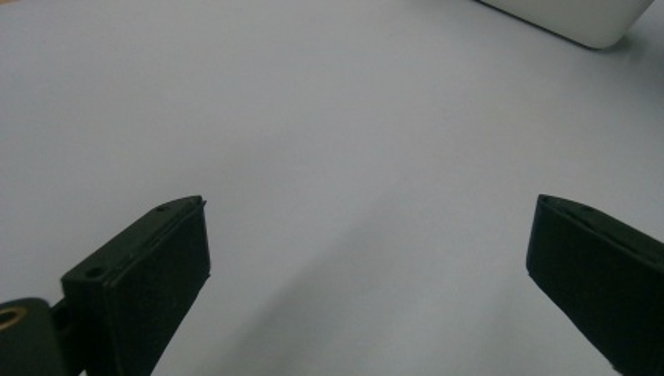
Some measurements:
Verify: the point at (382, 63) has smaller depth from the camera than the point at (290, 99). True or false?
false
Could you estimate how far the point at (133, 317) is from the camera?
6.1 cm
Distance of the point at (141, 359) from the lens?
6.3 cm
